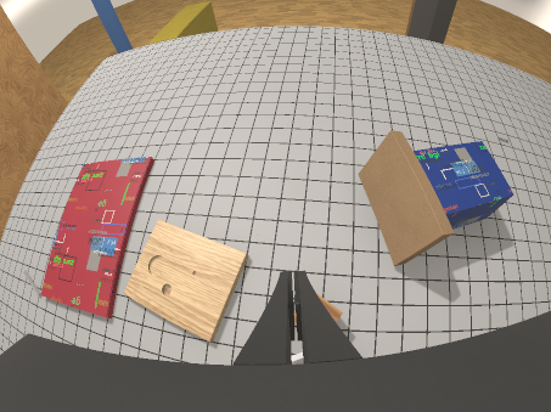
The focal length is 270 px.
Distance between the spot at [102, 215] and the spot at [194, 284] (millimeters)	177
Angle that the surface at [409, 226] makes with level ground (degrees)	70
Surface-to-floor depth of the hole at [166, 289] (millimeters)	5
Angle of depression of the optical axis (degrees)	61
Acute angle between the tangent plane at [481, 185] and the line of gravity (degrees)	90
